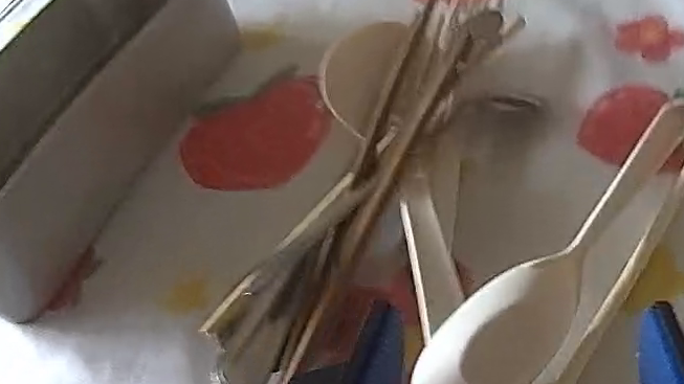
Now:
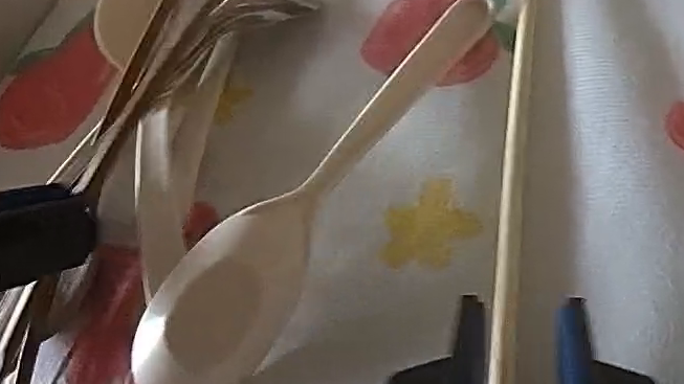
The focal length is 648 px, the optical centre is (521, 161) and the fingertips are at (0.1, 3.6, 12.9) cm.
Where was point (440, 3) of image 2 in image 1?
[642, 104]
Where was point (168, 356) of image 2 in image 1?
[459, 381]
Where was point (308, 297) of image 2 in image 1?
[569, 339]
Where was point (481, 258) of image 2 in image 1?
out of view
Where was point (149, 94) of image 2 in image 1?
[405, 158]
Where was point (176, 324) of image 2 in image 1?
[471, 355]
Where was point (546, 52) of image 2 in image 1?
out of view
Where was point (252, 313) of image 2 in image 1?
[536, 349]
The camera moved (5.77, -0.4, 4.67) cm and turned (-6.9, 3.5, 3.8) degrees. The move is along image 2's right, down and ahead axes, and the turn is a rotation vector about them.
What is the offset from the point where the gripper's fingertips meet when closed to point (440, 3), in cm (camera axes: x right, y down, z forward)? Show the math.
Match in image 1: (642, 104)
Lens distortion: small
With the camera's turn undone = (642, 104) rotated by (6.9, -3.5, -3.8) degrees = (597, 18)
Shift in x = 597 − 440 = 157 px
Pixels from centre = 597 − 521 = 76 px
Depth = (focal length × move right − pixels from centre × move ahead) / shift = (648 × 5.77 − 76 × 4.67) / 157 = (3738.96 − 354.92) / 157 = 3384.04 / 157 = 21.6 cm
Right of the camera ≈ -2.8 cm
Down from the camera ≈ -5.4 cm
Offset = (right, down, depth) − fingertips = (-2.8, -5.4, 21.6) − (0.1, 3.6, 12.9) = (-2.9, -9.0, 8.7) cm
Between the fingers? no
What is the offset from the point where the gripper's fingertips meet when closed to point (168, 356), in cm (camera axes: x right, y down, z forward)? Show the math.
Match in image 1: (459, 381)
Lens distortion: too large to triangulate
Depth by eye ≈ 12.8 cm
Right of the camera ≈ -8.1 cm
Down from the camera ≈ 4.5 cm
Offset = (right, down, depth) − fingertips = (-8.1, 4.5, 12.8) − (0.1, 3.6, 12.9) = (-8.2, 0.9, -0.1) cm
Between the fingers? no
